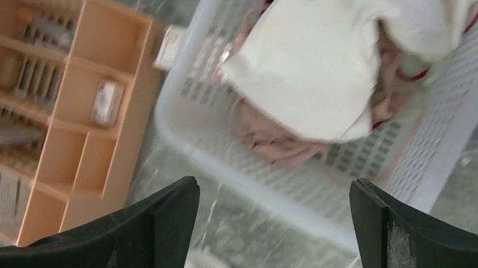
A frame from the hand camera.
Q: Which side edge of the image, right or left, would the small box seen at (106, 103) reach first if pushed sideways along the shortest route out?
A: Left
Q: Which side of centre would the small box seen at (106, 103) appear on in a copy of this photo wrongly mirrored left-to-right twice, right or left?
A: Left
